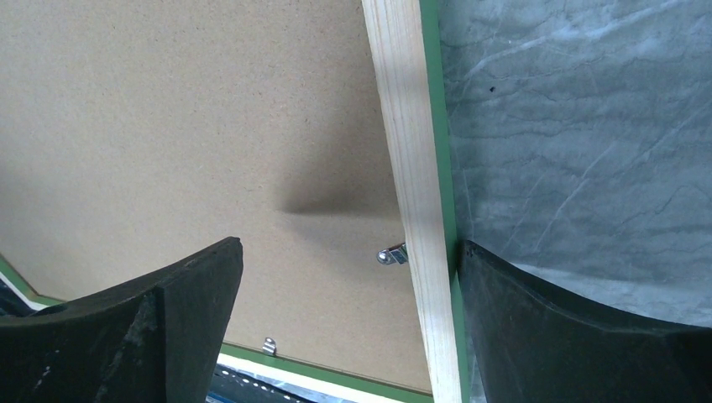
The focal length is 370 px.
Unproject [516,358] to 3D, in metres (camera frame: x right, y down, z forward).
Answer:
(0.038, 0.040, 0.090)

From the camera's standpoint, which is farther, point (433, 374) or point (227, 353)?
point (227, 353)

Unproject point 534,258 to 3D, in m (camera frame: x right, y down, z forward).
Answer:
(0.067, 0.023, 0.142)

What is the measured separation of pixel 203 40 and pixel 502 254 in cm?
14.5

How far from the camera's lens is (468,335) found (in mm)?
176

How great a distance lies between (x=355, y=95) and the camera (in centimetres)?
13.0

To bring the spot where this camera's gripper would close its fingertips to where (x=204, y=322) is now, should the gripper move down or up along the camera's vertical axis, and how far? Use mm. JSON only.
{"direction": "down", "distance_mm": 20}

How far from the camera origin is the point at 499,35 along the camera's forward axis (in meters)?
0.104

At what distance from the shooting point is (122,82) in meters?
0.169

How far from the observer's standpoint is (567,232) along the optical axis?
0.431 ft

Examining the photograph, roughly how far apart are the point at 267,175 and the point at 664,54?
0.145m

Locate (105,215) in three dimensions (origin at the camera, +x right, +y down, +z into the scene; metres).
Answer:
(-0.170, 0.010, 0.238)

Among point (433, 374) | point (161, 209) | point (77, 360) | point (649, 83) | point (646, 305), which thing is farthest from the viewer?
point (161, 209)

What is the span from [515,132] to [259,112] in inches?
3.85

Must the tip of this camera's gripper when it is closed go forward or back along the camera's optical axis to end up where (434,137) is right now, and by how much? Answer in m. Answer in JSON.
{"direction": "back", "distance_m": 0.037}

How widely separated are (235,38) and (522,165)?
0.371 ft

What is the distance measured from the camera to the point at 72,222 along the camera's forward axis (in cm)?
26.1

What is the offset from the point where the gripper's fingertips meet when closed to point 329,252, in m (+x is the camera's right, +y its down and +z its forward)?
(-0.010, 0.007, 0.030)

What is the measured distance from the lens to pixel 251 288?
0.722 feet

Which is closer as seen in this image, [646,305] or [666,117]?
[666,117]

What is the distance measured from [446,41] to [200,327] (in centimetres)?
11.4

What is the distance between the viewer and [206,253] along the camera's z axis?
0.390 feet

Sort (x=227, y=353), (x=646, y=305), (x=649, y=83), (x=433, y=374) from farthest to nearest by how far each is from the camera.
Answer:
(x=227, y=353) → (x=433, y=374) → (x=646, y=305) → (x=649, y=83)

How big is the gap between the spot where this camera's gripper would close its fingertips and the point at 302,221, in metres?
0.035

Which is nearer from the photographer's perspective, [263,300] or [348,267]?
[348,267]

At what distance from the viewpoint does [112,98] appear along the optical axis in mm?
177
